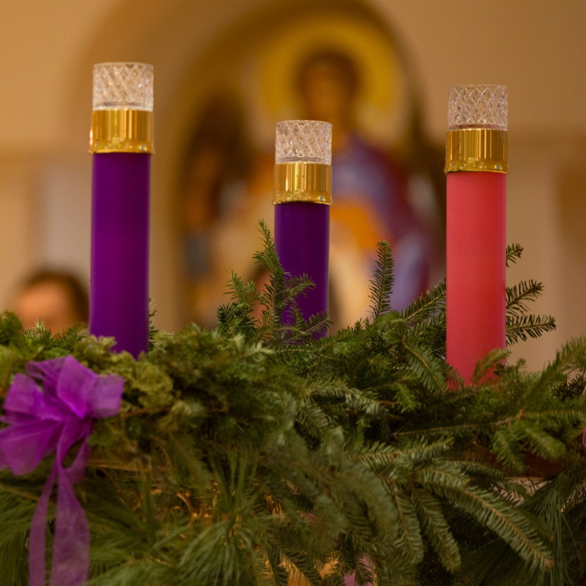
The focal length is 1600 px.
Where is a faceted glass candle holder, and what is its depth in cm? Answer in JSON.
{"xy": [123, 86], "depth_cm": 137.4}
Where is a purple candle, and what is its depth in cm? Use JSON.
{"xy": [120, 202], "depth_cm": 136.9}
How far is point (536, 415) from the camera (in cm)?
139.3
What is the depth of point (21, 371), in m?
1.346
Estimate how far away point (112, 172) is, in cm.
136.9
